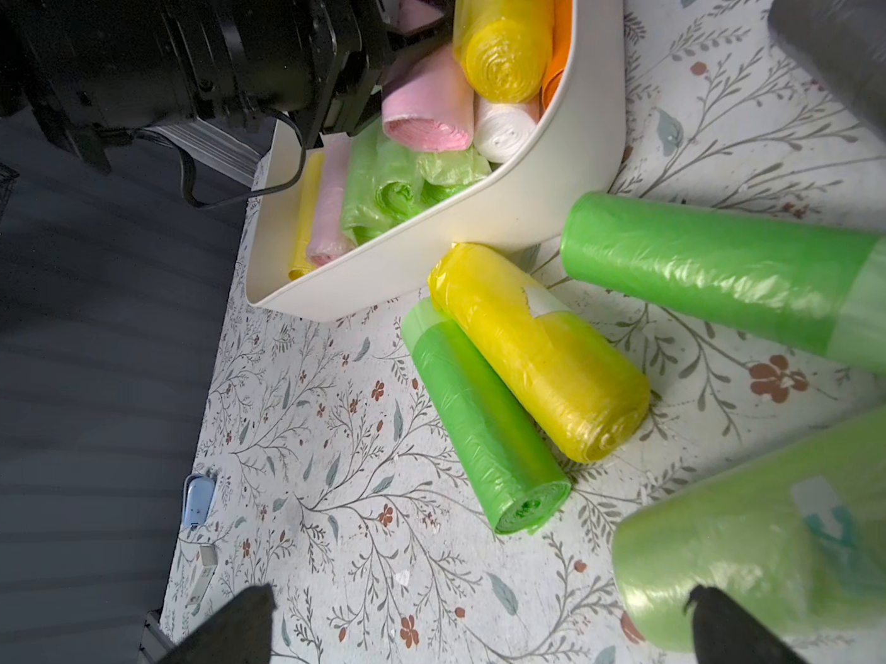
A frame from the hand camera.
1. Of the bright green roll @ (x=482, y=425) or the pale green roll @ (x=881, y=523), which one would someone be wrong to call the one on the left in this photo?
The pale green roll.
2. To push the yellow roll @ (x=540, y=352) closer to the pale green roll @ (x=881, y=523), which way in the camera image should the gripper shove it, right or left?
Right.
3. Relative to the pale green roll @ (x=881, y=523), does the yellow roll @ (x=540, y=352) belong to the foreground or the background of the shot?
The background.
